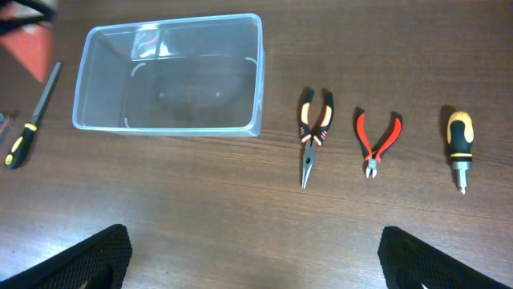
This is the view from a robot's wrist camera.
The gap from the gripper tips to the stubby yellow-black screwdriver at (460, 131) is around 42 cm.
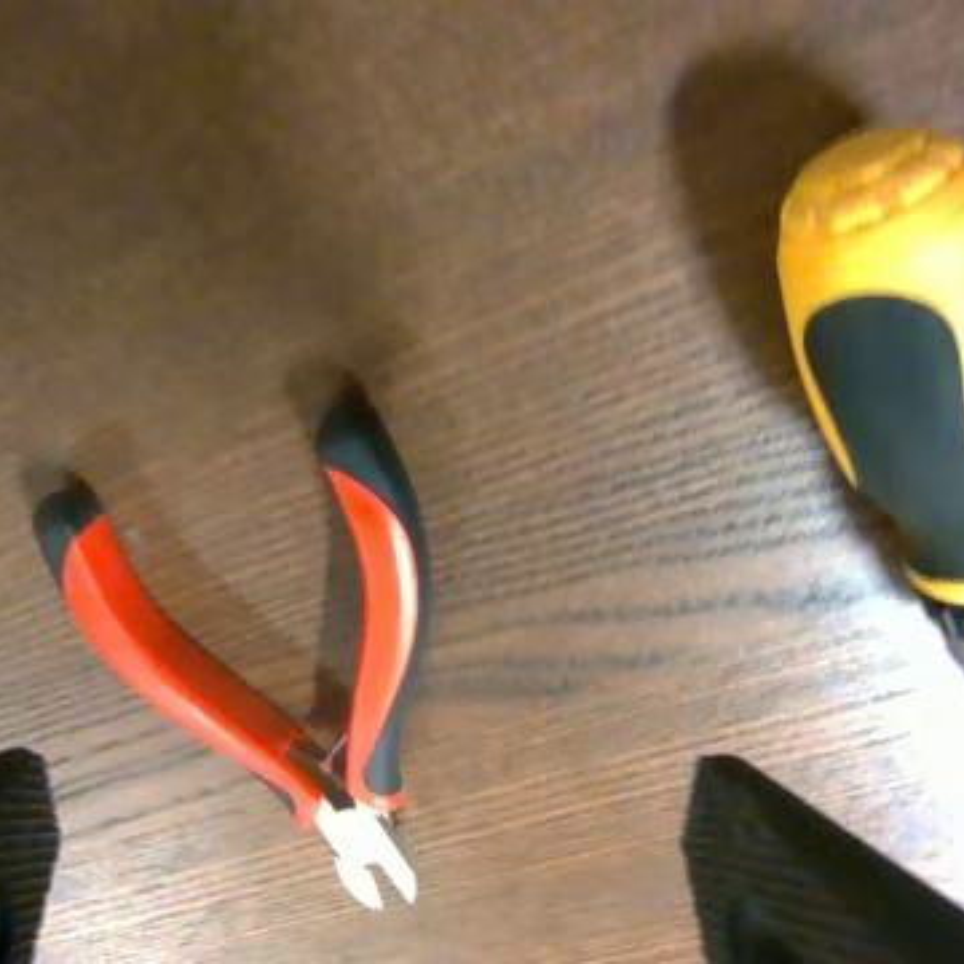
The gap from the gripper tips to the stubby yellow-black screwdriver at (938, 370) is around 9 cm.
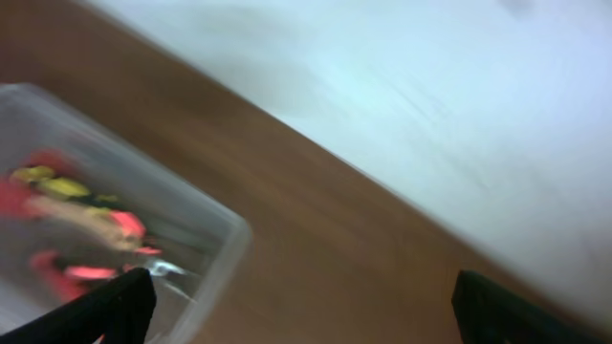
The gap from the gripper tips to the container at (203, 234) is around 36 cm.
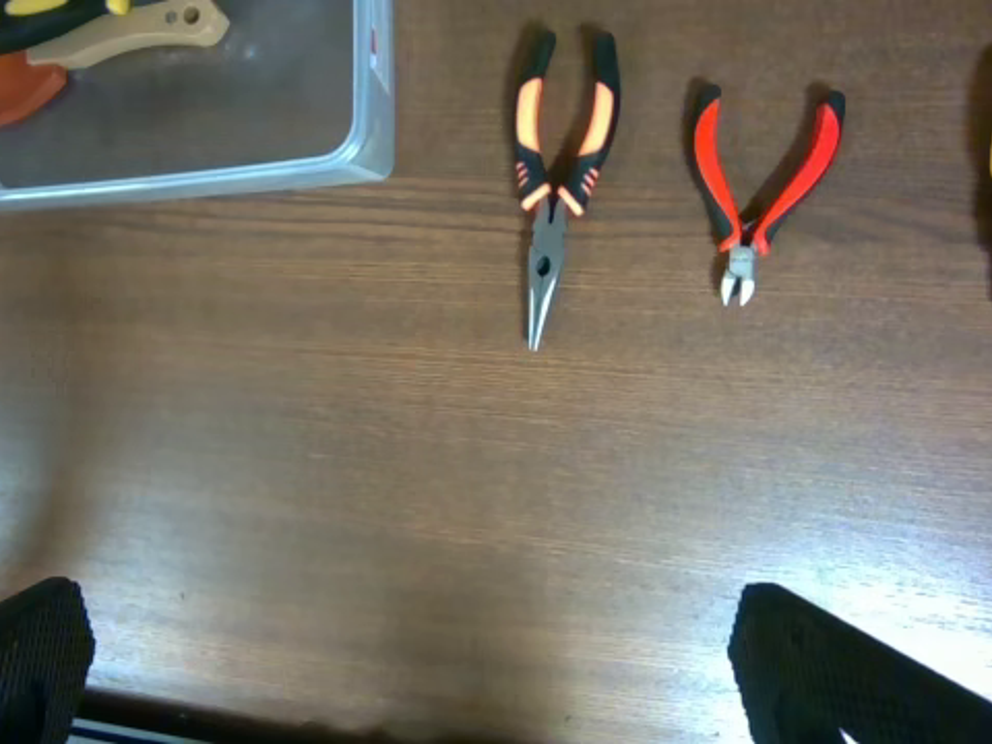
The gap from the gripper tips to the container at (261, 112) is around 37 cm.
